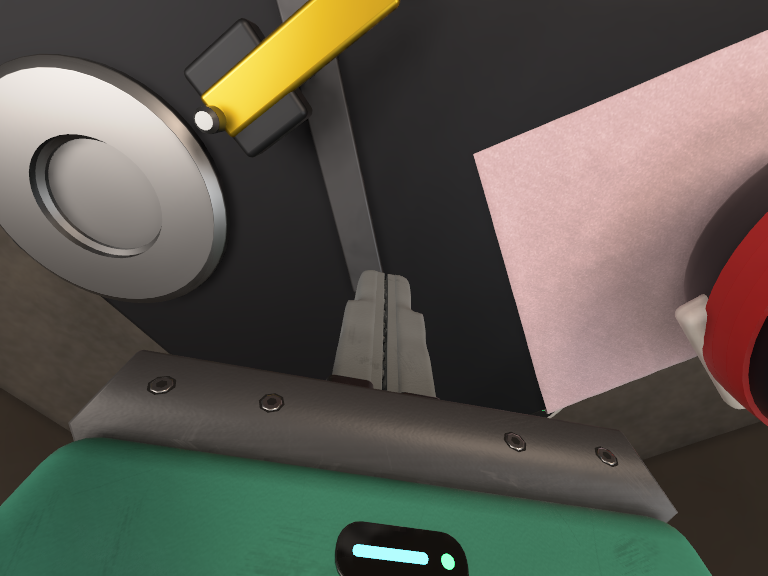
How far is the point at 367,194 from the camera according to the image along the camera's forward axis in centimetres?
35.0

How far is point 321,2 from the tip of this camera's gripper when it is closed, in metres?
0.194

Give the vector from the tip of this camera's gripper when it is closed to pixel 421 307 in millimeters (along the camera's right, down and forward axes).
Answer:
(45, 21, 249)

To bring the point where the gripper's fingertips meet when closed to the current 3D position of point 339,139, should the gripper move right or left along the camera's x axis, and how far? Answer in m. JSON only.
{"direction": "left", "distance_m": 0.039}

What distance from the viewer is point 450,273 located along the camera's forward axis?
39.2cm

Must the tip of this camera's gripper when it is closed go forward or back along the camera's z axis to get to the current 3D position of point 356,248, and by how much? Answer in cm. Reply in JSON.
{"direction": "forward", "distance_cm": 20.4}

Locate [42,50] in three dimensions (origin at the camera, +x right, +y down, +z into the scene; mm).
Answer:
(-285, -198, 293)

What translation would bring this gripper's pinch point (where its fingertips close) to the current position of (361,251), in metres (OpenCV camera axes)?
(-0.023, -0.040, 0.206)

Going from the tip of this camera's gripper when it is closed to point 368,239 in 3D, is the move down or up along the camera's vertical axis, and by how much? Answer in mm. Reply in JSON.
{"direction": "up", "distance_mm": 52}

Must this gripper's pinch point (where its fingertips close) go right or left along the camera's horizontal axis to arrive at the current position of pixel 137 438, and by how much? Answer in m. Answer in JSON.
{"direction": "left", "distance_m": 0.040}

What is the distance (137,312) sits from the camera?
0.420 meters

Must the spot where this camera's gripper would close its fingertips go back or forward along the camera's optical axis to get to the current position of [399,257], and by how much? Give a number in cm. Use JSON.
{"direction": "forward", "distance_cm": 21.8}

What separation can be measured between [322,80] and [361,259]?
6.57 inches

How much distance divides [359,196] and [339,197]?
2.0 cm

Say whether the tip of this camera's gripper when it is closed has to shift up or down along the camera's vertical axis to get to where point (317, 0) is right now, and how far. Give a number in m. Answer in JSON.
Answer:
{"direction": "up", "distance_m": 0.183}

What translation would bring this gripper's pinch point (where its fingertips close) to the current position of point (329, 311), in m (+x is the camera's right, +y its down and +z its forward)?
(-0.064, 0.026, 0.253)

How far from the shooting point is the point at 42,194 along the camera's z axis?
1.132 ft

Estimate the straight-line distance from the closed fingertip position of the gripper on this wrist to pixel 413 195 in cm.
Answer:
20.9

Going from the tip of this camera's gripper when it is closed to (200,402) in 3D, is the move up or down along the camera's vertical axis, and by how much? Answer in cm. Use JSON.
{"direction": "down", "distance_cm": 2.0}
